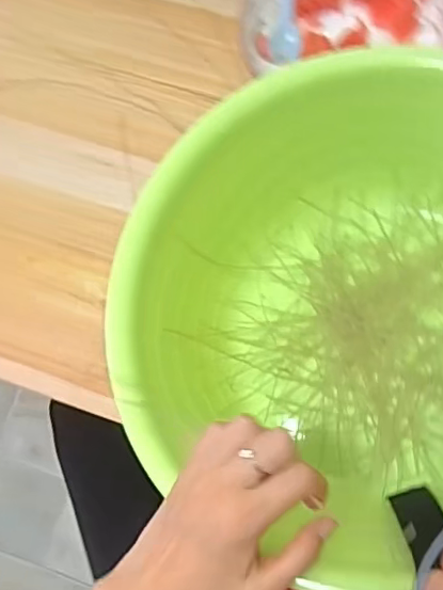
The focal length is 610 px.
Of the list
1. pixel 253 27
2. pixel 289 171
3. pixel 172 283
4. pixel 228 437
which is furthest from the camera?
pixel 253 27

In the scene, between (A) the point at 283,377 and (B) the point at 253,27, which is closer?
(A) the point at 283,377

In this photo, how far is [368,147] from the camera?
1.612 ft

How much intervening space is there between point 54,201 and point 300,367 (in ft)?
0.90

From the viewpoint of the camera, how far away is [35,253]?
0.59 metres

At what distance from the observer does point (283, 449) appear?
0.30 m

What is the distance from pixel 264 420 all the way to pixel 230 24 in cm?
36.1

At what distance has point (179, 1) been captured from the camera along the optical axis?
2.060 feet

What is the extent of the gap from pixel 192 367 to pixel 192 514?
15.9cm

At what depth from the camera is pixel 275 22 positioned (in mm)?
583

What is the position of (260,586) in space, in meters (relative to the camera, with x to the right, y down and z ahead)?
(0.019, 0.145, 0.290)

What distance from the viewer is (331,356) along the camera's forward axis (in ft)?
1.56

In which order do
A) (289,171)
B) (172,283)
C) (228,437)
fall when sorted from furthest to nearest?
(289,171) > (172,283) > (228,437)

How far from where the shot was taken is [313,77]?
17.67 inches

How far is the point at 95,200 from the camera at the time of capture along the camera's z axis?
59.0cm

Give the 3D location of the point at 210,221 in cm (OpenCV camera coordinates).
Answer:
(-0.4, -5.1, 46.3)

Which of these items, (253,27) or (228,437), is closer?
(228,437)

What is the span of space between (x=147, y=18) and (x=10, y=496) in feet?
2.68

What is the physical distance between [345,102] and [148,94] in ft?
0.69

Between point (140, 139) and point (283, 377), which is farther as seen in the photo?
point (140, 139)

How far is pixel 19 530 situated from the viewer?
1.08 meters

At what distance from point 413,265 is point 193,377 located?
19.5cm

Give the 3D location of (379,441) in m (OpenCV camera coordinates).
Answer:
(0.124, 0.115, 0.459)
